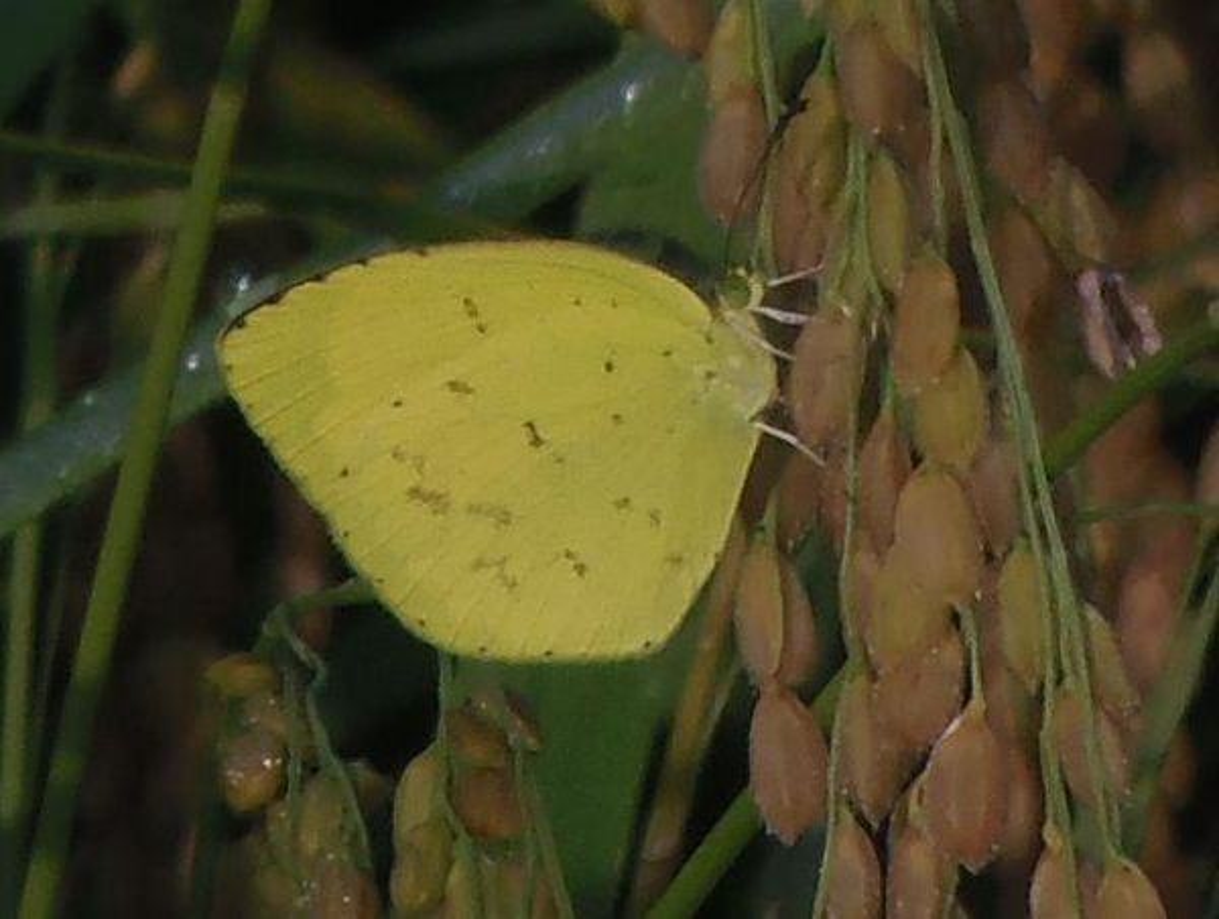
Estimate the yellow butterfly at <512, 438>'s real width, not how big it looks in the image. Roughly is fine. Don't use digits. one inch
